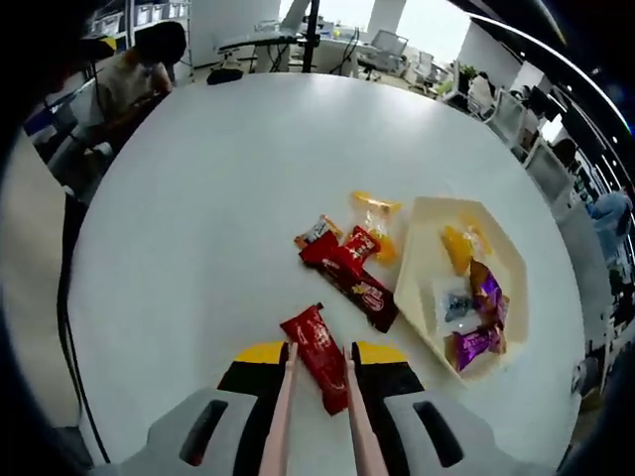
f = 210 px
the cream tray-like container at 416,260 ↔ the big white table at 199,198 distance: 236 millimeters
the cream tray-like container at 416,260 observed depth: 193 millimeters
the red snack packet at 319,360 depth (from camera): 134 millimeters
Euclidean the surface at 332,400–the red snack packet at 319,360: 34 millimeters
